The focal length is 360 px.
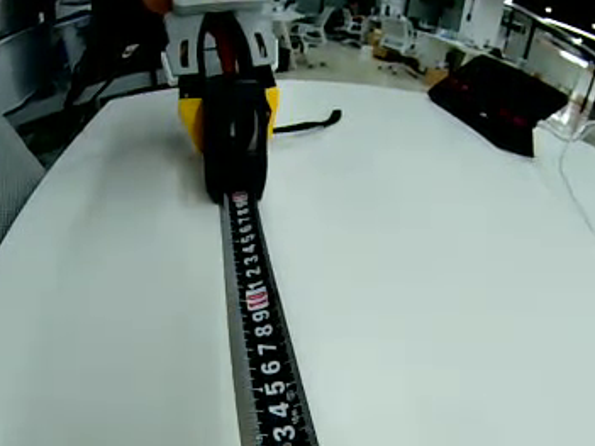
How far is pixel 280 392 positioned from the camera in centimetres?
13.1

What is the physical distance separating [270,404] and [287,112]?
1.251 ft

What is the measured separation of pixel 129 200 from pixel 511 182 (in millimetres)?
385

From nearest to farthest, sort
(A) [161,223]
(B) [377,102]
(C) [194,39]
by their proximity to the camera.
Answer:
(A) [161,223]
(C) [194,39]
(B) [377,102]

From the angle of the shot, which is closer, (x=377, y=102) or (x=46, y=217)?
(x=46, y=217)

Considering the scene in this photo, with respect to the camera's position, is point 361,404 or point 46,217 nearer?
point 361,404

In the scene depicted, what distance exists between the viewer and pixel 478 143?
0.446 m

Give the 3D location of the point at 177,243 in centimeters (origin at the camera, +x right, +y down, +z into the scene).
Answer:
(-7.8, 1.1, 22.6)

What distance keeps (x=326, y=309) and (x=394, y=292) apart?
4.4 centimetres

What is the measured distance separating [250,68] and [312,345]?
222 mm

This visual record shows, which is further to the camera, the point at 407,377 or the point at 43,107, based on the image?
the point at 43,107

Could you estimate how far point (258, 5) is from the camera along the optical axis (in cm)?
27.8

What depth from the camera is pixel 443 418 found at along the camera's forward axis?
0.139m

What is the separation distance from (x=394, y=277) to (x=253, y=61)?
0.207m

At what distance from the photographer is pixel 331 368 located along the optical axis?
0.521 feet

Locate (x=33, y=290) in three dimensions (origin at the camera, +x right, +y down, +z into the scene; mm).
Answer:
(-172, 32, 185)

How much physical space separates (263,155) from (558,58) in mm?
5808

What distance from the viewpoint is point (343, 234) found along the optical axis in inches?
9.58

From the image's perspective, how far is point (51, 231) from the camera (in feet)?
0.772

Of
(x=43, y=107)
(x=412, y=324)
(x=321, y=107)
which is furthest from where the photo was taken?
(x=43, y=107)

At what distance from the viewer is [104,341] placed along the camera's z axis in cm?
16.0

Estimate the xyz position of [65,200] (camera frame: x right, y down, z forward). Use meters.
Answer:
(-0.202, -0.031, 0.270)

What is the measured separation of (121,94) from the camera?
98.4cm
